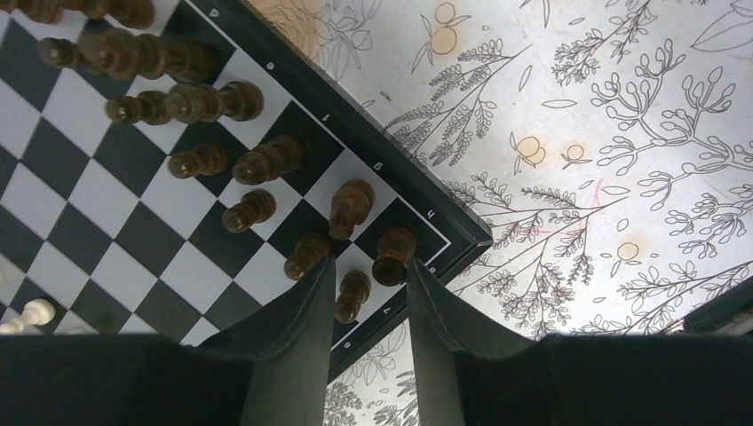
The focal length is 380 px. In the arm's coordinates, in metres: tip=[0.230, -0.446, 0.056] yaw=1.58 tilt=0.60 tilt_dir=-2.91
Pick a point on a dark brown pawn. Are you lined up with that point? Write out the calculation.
Dark brown pawn: at (396, 246)
Spot straight below the gripper: (373, 262)
Offset right in the image: about 0.007 m
Offset up in the image: about 0.001 m
Image right, in the arm's axes = (cos(yaw), sin(yaw)) = (cos(1.58), sin(1.58)) = (-0.009, 1.000)
Image up, in the arm's axes = (-sin(yaw), cos(yaw)) = (-1.000, -0.009)
Move = offset right * image right + offset up * image up = 0.007 * (-0.009, 1.000) + 0.001 * (-1.000, -0.009) = (-0.001, 0.007) m
New position = tip + move = (0.230, -0.446) + (-0.001, 0.007) = (0.229, -0.439) m
Distance to move = sqrt((-0.001)^2 + 0.007^2) = 0.007 m
Lined up (within 0.02 m)? 0.007 < 0.02, so yes
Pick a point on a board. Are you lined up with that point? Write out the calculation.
Board: at (118, 248)
Spot straight below the gripper: (373, 262)
Offset right in the image: about -0.146 m
Offset up in the image: about -0.015 m (measured in the arm's xy plane; from this camera angle, the point appears above the landing spot)
Image right, in the arm's axes = (cos(yaw), sin(yaw)) = (cos(1.58), sin(1.58)) = (-0.009, 1.000)
Image up, in the arm's axes = (-sin(yaw), cos(yaw)) = (-1.000, -0.009)
Move = offset right * image right + offset up * image up = -0.146 * (-0.009, 1.000) + (-0.015) * (-1.000, -0.009) = (0.016, -0.146) m
New position = tip + move = (0.230, -0.446) + (0.016, -0.146) = (0.246, -0.592) m
Distance to move = sqrt(0.016^2 + (-0.146)^2) = 0.147 m
Lined up (within 0.02 m)? 0.147 >= 0.02, so no
